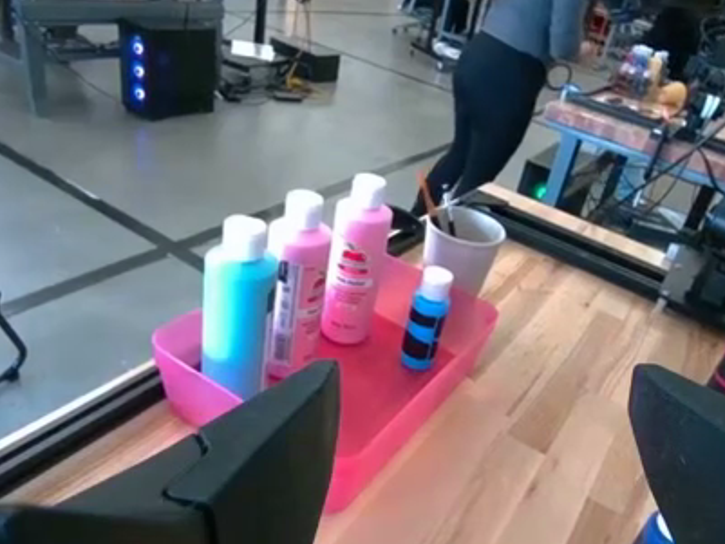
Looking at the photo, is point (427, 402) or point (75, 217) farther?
point (75, 217)

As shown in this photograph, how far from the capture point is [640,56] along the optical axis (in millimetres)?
2012

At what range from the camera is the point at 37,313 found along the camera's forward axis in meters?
1.899

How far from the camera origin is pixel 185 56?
138.80 inches

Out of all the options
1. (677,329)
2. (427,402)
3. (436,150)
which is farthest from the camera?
(436,150)

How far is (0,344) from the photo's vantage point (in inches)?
68.27

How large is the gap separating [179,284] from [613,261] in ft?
5.464

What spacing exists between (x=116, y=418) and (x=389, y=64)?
540.9 centimetres

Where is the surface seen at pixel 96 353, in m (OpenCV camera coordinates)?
(-0.757, 0.237, 1.775)

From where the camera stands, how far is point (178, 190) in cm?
280.4

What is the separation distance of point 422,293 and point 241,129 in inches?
130.79

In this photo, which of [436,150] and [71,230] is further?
[436,150]

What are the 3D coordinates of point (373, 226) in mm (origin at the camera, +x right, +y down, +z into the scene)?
(11, -38, 507)

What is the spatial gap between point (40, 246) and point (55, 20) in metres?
1.541

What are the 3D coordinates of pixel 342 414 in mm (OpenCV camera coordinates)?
(-15, 120, 493)

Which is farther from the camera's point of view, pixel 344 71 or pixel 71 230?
pixel 344 71

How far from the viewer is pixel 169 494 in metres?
0.063

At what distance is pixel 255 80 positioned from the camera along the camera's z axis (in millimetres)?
4265

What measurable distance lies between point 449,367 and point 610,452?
0.169 metres

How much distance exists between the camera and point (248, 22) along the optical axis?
4853 millimetres

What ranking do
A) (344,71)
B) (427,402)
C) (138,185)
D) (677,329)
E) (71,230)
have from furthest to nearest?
(344,71), (138,185), (71,230), (677,329), (427,402)

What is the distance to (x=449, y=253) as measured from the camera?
1.883 feet

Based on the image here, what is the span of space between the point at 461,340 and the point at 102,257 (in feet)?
6.403
